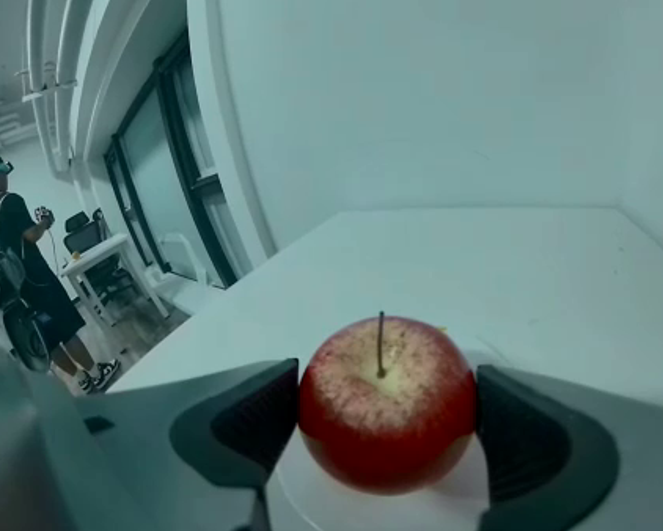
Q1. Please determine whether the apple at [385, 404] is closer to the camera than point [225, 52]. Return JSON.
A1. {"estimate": true}

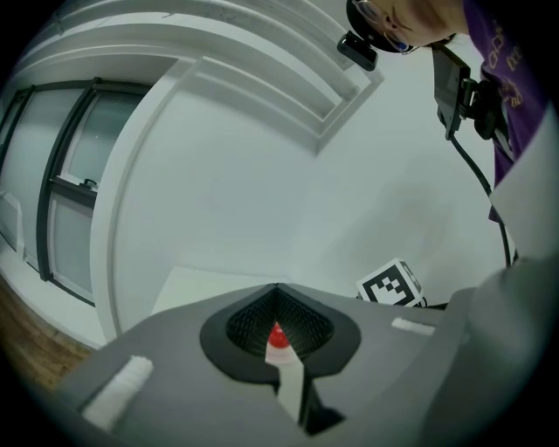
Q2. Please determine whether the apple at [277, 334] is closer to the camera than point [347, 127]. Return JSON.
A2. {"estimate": true}

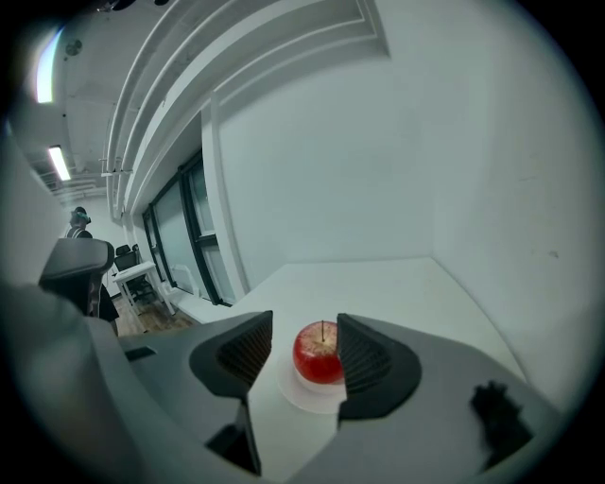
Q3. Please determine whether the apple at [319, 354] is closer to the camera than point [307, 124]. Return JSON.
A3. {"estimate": true}

